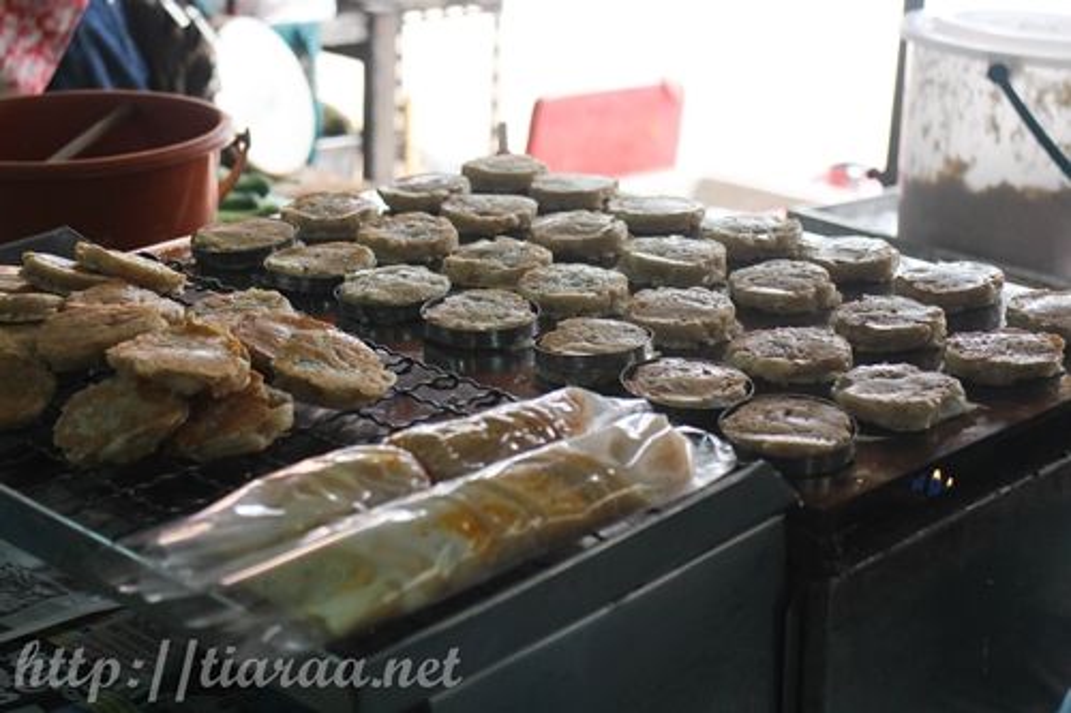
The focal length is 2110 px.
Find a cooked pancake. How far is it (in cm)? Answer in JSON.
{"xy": [900, 397], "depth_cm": 146.4}
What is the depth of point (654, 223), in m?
1.91
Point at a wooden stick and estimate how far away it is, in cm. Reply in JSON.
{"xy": [91, 133], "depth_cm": 202.1}
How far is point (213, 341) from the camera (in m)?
1.42
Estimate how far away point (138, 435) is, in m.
1.35
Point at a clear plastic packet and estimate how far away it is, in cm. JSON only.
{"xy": [463, 534], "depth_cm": 122.4}
